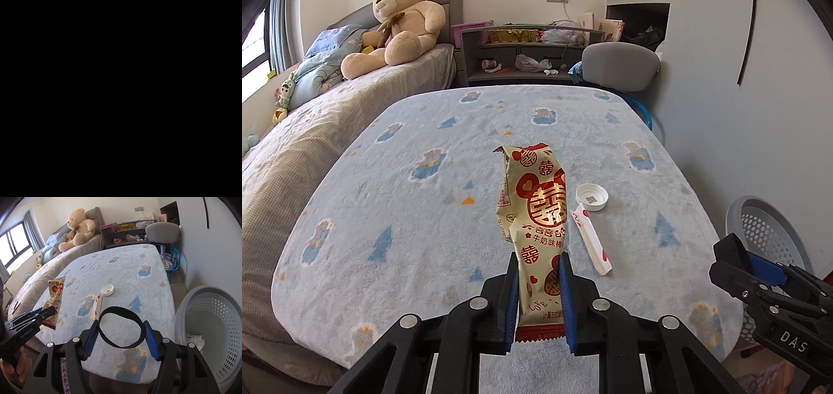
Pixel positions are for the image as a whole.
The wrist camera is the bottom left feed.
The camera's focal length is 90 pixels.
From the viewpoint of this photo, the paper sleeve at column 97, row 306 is 9 inches away.
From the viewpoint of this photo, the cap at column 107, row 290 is 11 inches away.
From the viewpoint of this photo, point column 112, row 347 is 7 inches away.
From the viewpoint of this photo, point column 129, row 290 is 10 inches away.
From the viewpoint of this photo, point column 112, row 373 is 5 inches away.
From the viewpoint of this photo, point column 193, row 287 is 22 inches away.
